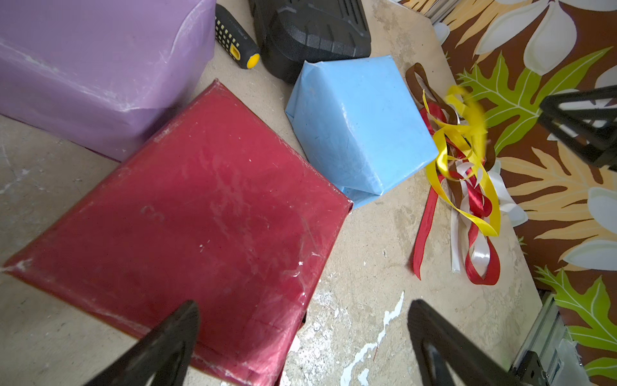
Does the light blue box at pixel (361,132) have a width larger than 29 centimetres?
Nope

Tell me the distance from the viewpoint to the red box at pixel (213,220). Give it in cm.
About 12.5 centimetres

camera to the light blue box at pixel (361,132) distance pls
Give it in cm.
About 20.2 centimetres

